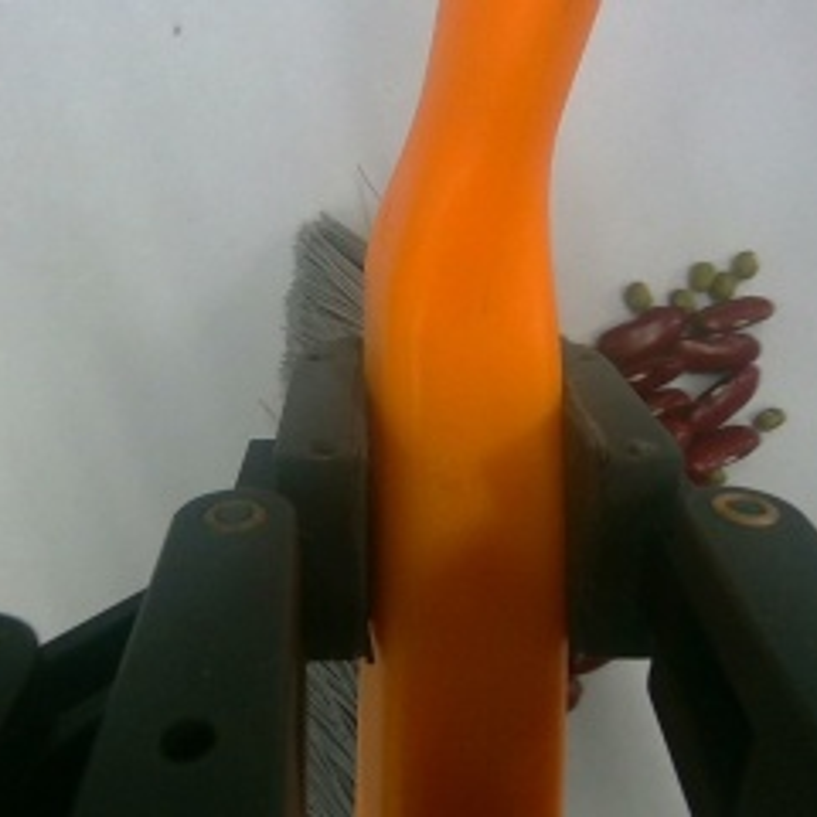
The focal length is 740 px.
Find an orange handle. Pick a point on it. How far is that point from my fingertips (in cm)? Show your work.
Where the fingertips would meet: pixel (448, 465), depth ≈ 11.2 cm
Orange handle: pixel (464, 682), depth ≈ 8.6 cm
Forward = object depth - fingertip depth = 8.6 - 11.2 = -2.6 cm
Right of the fingertips ≈ 0.0 cm
Down from the fingertips ≈ 2.3 cm
Straight-line distance = sqrt(forward^2 + right^2 + down^2) = sqrt((-2.6)^2 + 0.0^2 + 2.3^2) = 3.5 cm
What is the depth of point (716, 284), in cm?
13.4
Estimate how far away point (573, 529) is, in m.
0.08
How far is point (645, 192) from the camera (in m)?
0.14
